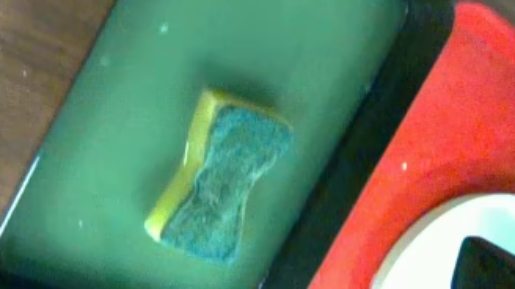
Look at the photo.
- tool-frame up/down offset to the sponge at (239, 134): Down by 3.1 inches.
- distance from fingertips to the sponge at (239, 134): 7.7 inches.
